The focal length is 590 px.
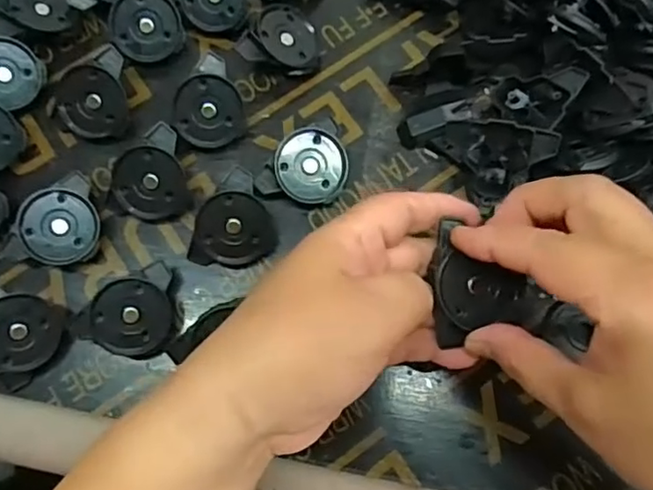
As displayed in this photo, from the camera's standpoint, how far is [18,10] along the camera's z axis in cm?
35.4

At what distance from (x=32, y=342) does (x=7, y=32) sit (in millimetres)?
191

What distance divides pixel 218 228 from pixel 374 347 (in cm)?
14.8

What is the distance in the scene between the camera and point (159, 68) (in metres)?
0.377

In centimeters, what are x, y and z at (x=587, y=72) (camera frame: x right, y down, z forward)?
(14.6, -9.7, 33.5)

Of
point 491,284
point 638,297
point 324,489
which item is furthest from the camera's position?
point 324,489

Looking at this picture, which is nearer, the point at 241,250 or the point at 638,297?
the point at 638,297

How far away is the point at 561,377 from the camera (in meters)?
0.229

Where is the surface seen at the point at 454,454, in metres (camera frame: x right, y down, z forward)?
(0.069, 0.113, 0.323)

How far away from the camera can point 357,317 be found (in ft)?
0.697

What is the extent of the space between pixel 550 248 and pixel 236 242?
17.5 cm

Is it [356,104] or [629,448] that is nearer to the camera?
[629,448]

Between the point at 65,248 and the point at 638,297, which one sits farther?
the point at 65,248

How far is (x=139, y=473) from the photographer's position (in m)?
0.206

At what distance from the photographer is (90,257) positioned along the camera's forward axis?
34.1 cm

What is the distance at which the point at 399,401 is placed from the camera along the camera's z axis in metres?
0.329

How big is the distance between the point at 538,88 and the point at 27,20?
312 millimetres

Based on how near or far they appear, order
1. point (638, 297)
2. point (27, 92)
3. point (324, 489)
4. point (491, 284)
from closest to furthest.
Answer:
point (638, 297) < point (491, 284) < point (324, 489) < point (27, 92)

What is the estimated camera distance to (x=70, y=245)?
33.3cm

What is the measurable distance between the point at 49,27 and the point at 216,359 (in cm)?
27.0

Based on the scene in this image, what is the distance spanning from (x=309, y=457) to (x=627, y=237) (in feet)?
0.642

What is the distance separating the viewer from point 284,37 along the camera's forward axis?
1.189ft

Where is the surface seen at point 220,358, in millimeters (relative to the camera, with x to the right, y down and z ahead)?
(-38, 41, 212)
